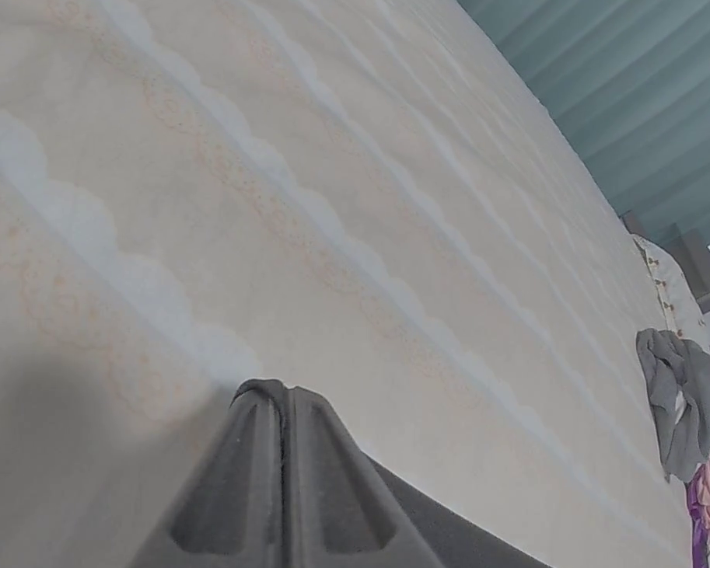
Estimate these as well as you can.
### How much distance separates the camera from the spot at (411, 193)? Round it. Tell me briefly.
I'd estimate 23 cm.

### Distance of the spot at (140, 433) from the lens? Round it. Tell me briefly.
The spot at (140, 433) sits about 9 cm away.

### Work out how far the spot at (620, 64) is from the spot at (411, 193). Round it. Tell me briefly.
Straight line: 157 cm.

### which is deeper the spot at (222, 1) or the spot at (620, 64)
Tell me briefly.
The more distant is the spot at (620, 64).

### Depth comparison between the spot at (562, 482) and the spot at (578, 58): which is farther? Tell me briefly.
The spot at (578, 58), it's more distant.

### Depth to the spot at (305, 210), please. Round it. Tell me briefly.
Looks like 16 cm.

